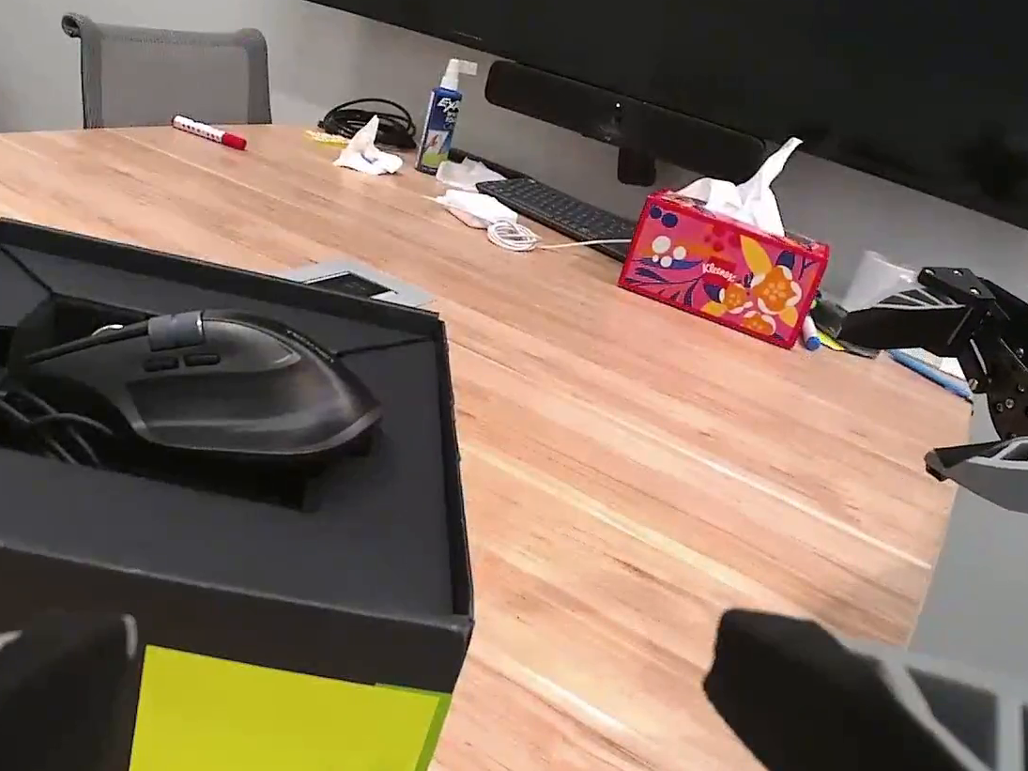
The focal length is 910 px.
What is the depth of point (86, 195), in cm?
96.2
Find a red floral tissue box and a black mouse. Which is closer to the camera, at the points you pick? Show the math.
Red floral tissue box: at (742, 276), depth ~ 109.1 cm
Black mouse: at (224, 386), depth ~ 27.7 cm
Compare the depths: 27.7 < 109.1
Closer to the camera: black mouse
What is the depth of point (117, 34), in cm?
130.9
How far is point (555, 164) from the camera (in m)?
1.605
